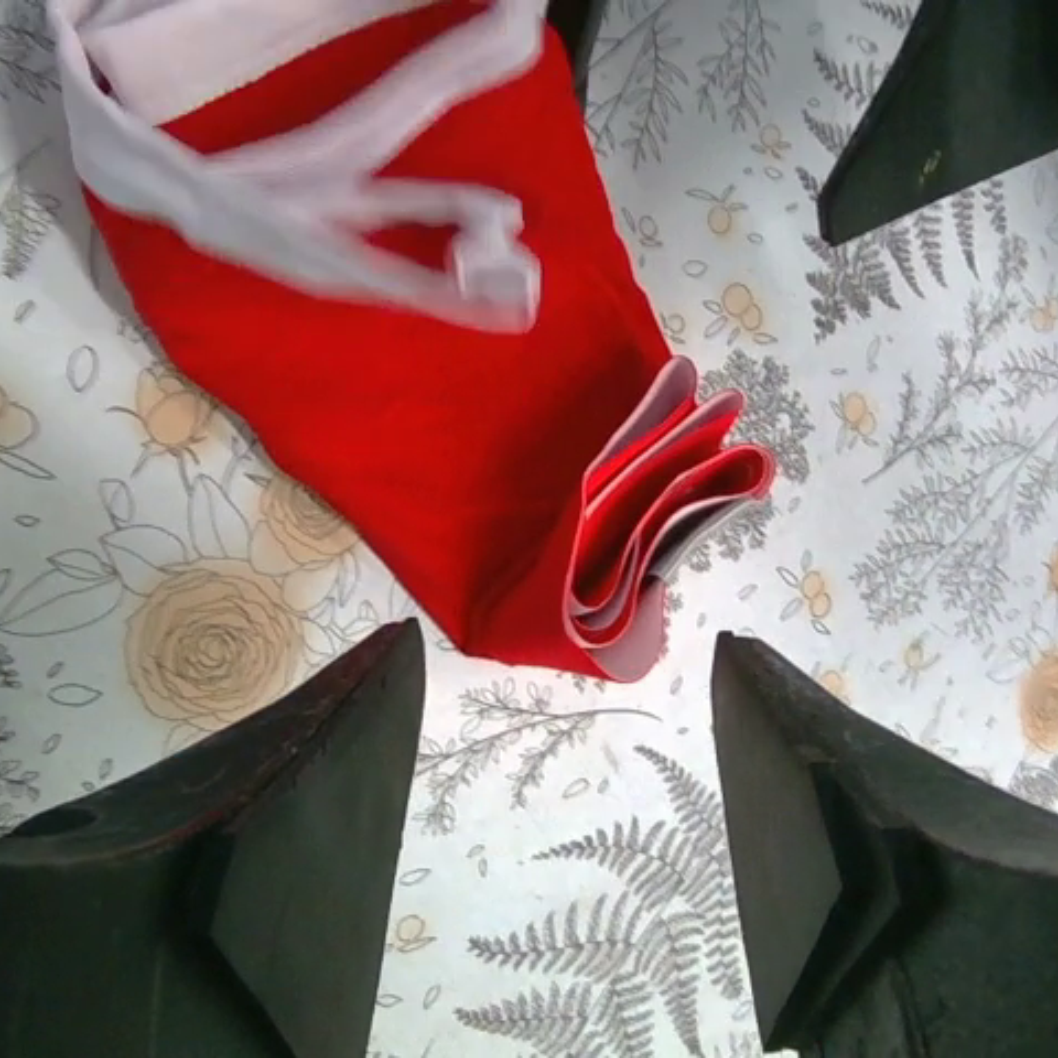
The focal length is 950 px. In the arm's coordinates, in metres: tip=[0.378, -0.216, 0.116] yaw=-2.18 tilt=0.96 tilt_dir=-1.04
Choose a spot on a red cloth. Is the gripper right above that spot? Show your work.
Red cloth: at (441, 424)
Spot straight below the gripper: (364, 600)
Error right in the image ≈ 0.014 m
Error up in the image ≈ 0.043 m
Image right, in the arm's axes = (cos(yaw), sin(yaw)) = (cos(-2.18), sin(-2.18)) = (-0.572, -0.820)
Image up, in the arm's axes = (-sin(yaw), cos(yaw)) = (0.820, -0.572)
Move = error right × image right + error up × image up = 0.014 × (-0.572, -0.820) + 0.043 × (0.820, -0.572) = (0.027, -0.036) m
Goal = tip + move = (0.378, -0.216) + (0.027, -0.036) = (0.405, -0.252) m
Distance to move = √(0.027² + (-0.036)²) = 0.045 m
Lined up (within 0.02 m)? 0.045 ≥ 0.02, so no
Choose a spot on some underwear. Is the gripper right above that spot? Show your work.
Underwear: at (344, 188)
Spot straight below the gripper: (364, 600)
Error right in the image ≈ -0.018 m
Error up in the image ≈ 0.086 m
Image right, in the arm's axes = (cos(yaw), sin(yaw)) = (cos(-2.18), sin(-2.18)) = (-0.572, -0.820)
Image up, in the arm's axes = (-sin(yaw), cos(yaw)) = (0.820, -0.572)
Move = error right × image right + error up × image up = -0.018 × (-0.572, -0.820) + 0.086 × (0.820, -0.572) = (0.081, -0.034) m
Goal = tip + move = (0.378, -0.216) + (0.081, -0.034) = (0.459, -0.250) m
Distance to move = √(0.081² + (-0.034)²) = 0.088 m
Lined up (within 0.02 m)? 0.088 ≥ 0.02, so no
